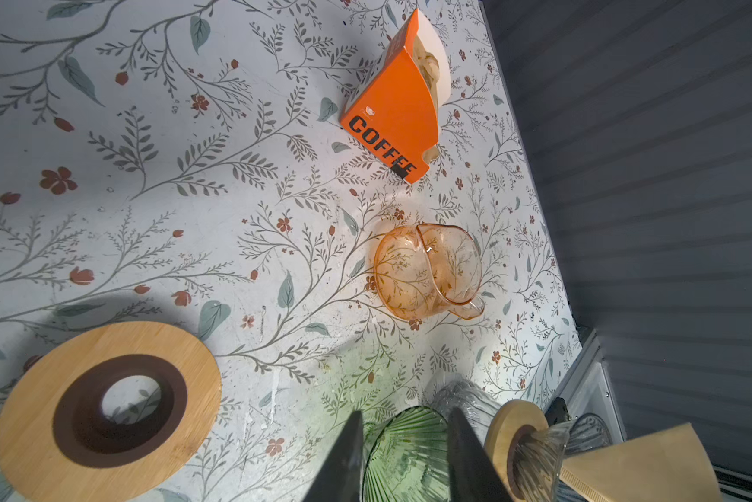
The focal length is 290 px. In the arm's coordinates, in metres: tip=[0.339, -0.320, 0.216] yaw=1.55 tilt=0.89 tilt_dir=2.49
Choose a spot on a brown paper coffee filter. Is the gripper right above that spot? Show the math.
Brown paper coffee filter: at (651, 476)
Where the gripper would land: (264, 366)
Gap right in the image ≈ 0.211 m
Gap up in the image ≈ -0.066 m
Image right, in the arm's axes = (cos(yaw), sin(yaw)) = (cos(1.55), sin(1.55)) = (0.021, 1.000)
Image up, in the arm's axes = (-sin(yaw), cos(yaw)) = (-1.000, 0.021)
Move = gap right × image right + gap up × image up = 0.211 × (0.021, 1.000) + (-0.066) × (-1.000, 0.021) = (0.070, 0.210) m
Goal = tip + move = (0.339, -0.320) + (0.070, 0.210) = (0.409, -0.110) m
Length of the move = √(0.070² + 0.210²) = 0.221 m
Lined up (within 0.02 m)? 0.221 ≥ 0.02, so no
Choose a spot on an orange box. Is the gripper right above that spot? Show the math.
Orange box: at (388, 116)
Where the gripper would land: (264, 366)
Gap right in the image ≈ 0.081 m
Gap up in the image ≈ 0.225 m
Image right, in the arm's axes = (cos(yaw), sin(yaw)) = (cos(1.55), sin(1.55)) = (0.021, 1.000)
Image up, in the arm's axes = (-sin(yaw), cos(yaw)) = (-1.000, 0.021)
Move = gap right × image right + gap up × image up = 0.081 × (0.021, 1.000) + 0.225 × (-1.000, 0.021) = (-0.223, 0.086) m
Goal = tip + move = (0.339, -0.320) + (-0.223, 0.086) = (0.116, -0.234) m
Length of the move = √((-0.223)² + 0.086²) = 0.239 m
Lined up (within 0.02 m)? 0.239 ≥ 0.02, so no
